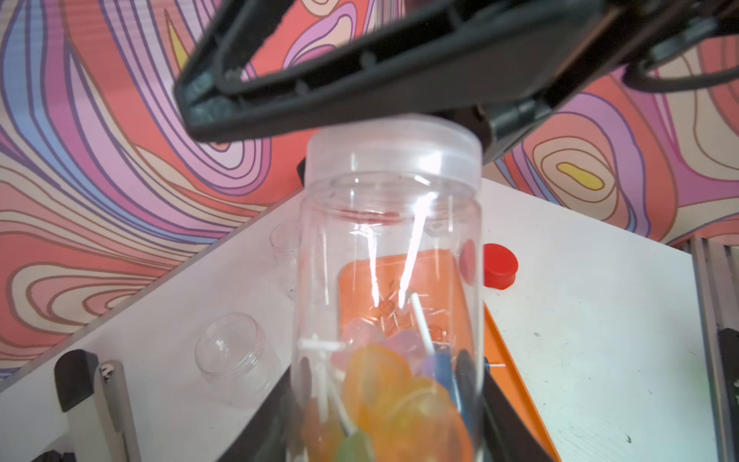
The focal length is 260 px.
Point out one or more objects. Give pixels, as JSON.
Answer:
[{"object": "frosted clear cap", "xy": [393, 152]}, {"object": "clear jar", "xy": [390, 260]}]

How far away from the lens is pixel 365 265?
0.07 metres

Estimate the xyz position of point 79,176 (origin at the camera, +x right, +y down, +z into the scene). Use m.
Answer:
(-0.388, -0.062, 0.343)

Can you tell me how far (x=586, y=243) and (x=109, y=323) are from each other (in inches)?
31.74

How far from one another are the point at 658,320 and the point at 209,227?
0.76 meters

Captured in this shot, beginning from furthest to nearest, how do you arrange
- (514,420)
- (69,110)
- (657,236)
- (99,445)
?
(657,236) > (69,110) > (99,445) > (514,420)

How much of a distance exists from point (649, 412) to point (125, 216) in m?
0.74

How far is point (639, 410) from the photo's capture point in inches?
11.93

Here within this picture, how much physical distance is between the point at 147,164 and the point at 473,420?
1.681ft

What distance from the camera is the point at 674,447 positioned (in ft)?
0.92

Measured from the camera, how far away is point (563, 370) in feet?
1.09

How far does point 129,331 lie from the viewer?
0.38m

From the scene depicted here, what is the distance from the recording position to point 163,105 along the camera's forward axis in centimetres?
38.5

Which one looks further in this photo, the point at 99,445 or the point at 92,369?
the point at 92,369

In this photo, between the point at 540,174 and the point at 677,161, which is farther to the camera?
the point at 540,174

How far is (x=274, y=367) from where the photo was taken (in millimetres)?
341

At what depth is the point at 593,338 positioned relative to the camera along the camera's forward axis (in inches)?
14.20

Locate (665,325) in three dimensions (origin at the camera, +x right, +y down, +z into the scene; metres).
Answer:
(0.426, 0.134, 0.373)
